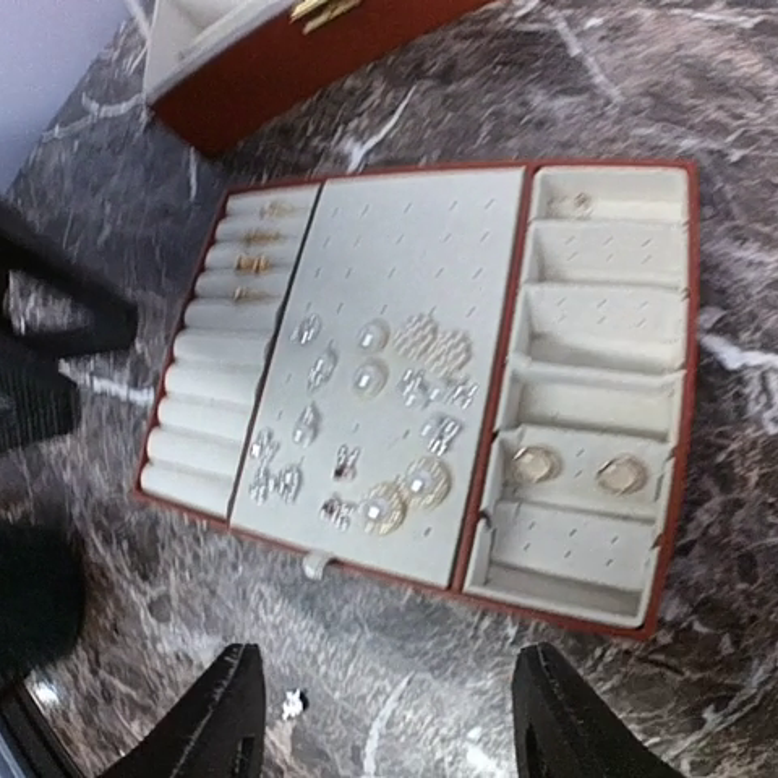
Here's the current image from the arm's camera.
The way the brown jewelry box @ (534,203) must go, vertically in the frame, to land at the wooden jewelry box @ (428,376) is down.
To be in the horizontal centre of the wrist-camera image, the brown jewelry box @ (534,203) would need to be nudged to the left.
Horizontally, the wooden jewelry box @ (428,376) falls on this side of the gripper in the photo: right
